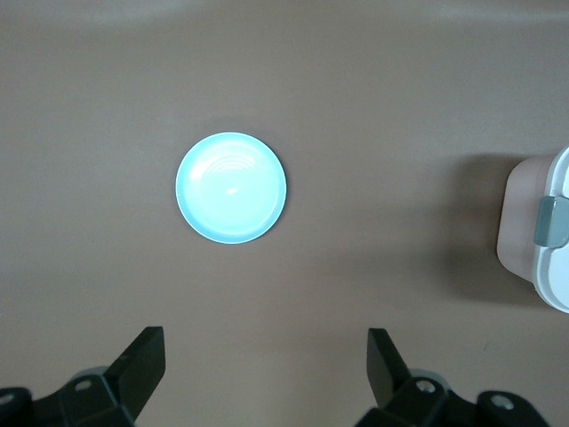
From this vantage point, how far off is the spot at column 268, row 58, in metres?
About 0.569 metres.
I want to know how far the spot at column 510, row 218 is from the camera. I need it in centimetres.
About 53.4 centimetres.
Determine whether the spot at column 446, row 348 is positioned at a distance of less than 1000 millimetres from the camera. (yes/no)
Yes.
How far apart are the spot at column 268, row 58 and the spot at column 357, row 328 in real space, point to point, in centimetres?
About 49.0 centimetres.
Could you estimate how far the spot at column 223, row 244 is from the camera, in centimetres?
About 60.4 centimetres.
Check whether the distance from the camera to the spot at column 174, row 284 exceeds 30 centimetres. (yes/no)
Yes.
